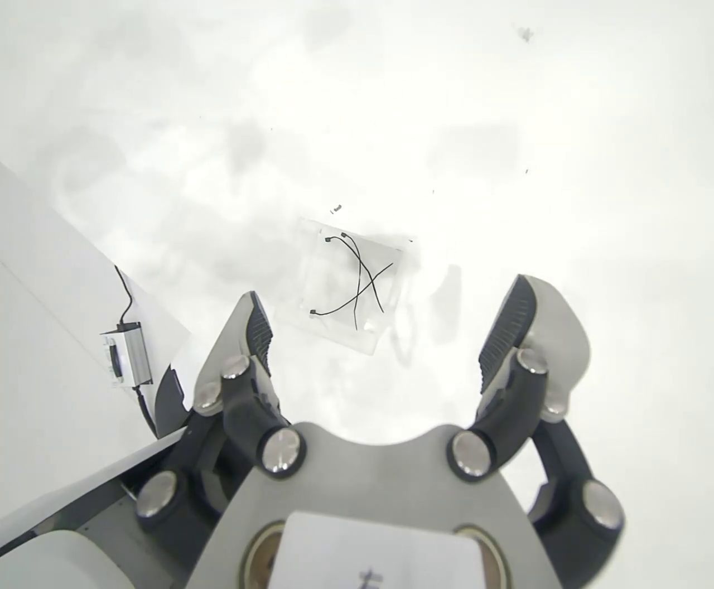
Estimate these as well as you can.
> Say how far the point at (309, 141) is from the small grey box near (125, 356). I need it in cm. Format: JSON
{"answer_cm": 138.6}
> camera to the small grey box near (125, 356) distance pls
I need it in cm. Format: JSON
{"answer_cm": 105.8}
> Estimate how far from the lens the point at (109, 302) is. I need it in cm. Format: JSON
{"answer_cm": 112.6}
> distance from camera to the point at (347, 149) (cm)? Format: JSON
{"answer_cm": 23.0}
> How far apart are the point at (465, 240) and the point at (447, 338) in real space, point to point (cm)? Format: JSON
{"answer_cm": 9.2}
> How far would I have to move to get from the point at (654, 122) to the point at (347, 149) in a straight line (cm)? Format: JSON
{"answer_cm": 24.3}
